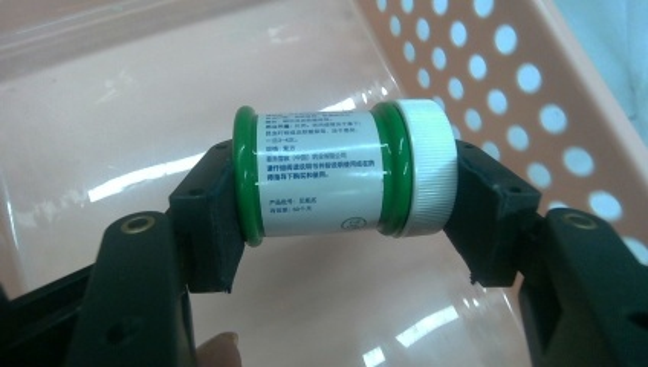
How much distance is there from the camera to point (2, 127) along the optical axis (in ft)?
0.496

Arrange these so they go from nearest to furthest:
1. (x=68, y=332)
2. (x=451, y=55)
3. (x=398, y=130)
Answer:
(x=68, y=332) < (x=398, y=130) < (x=451, y=55)

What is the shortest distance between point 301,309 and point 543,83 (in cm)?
12.6

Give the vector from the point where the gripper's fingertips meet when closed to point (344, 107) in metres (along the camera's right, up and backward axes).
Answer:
(0.006, 0.034, -0.063)

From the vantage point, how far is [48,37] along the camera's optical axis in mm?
162

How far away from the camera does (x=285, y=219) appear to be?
86mm

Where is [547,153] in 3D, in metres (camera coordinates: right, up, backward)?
(0.075, 0.010, -0.110)

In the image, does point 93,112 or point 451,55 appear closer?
point 451,55

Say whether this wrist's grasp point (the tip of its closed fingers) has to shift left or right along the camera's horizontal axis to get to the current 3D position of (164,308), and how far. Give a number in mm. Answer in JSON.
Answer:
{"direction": "left", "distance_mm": 30}

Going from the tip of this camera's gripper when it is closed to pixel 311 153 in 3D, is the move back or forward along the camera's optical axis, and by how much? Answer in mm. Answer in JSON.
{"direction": "back", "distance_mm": 26}

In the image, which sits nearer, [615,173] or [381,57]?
[615,173]

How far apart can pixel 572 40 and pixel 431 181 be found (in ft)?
0.200

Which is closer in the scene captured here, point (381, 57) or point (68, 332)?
point (68, 332)

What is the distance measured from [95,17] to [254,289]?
0.157m

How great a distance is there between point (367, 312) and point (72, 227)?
0.136 metres

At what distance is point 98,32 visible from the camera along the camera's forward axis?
0.544 feet

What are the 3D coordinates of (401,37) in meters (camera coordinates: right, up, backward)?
(0.037, 0.071, -0.159)

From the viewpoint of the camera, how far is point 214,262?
76 millimetres

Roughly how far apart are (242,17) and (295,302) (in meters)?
0.148

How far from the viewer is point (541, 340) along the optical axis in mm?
66

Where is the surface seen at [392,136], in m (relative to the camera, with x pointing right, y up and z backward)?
(0.017, 0.012, -0.085)

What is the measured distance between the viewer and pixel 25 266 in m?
0.139

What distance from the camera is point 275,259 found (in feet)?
0.495

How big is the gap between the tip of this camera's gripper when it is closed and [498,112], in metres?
0.066

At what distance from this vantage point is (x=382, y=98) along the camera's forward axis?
174 millimetres

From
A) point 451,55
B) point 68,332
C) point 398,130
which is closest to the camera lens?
point 68,332
